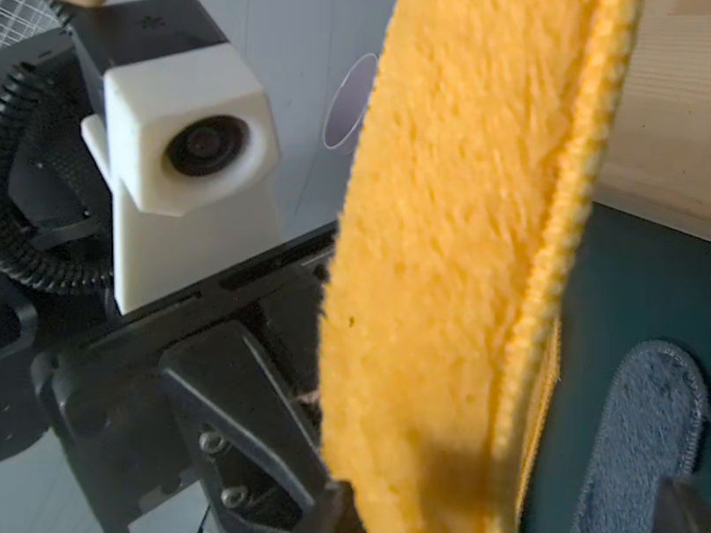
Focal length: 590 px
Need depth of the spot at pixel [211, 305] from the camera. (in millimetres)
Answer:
188mm
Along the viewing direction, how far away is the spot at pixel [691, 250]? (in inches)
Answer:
11.6in
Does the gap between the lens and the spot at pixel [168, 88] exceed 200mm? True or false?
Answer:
False
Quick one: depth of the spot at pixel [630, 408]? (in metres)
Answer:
0.296m
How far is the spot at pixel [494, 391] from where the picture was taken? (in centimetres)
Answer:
8.0cm
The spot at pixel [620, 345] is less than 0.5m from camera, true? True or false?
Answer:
True
